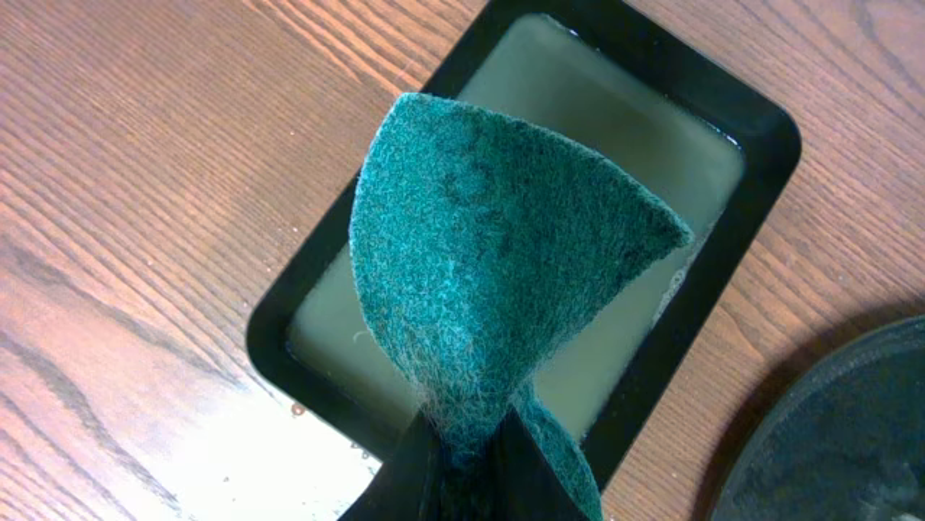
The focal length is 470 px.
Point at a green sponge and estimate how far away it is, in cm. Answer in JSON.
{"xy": [509, 230], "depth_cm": 8.2}
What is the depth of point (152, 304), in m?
0.26
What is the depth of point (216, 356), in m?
0.26
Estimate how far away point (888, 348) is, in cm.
27.7
